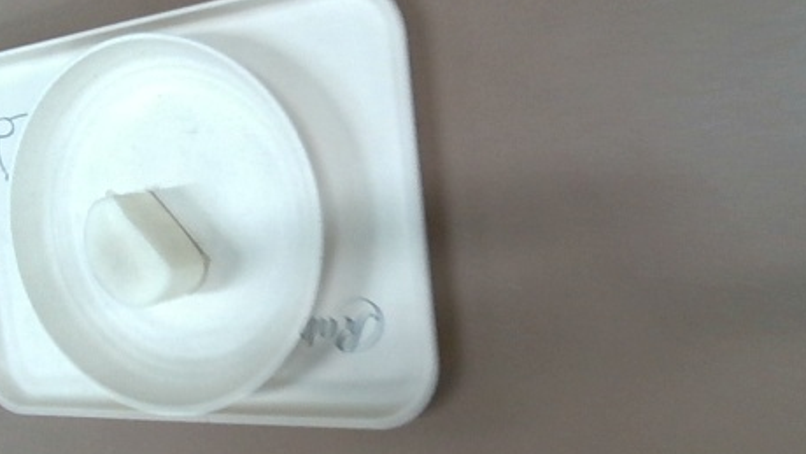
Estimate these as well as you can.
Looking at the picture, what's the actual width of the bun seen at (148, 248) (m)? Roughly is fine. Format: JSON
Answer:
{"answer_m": 0.05}
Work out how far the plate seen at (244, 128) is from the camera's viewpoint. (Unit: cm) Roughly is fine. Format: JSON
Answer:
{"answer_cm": 35}
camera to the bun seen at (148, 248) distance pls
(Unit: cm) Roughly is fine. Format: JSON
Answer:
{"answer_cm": 34}
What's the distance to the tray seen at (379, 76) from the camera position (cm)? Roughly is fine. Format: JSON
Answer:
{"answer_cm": 32}
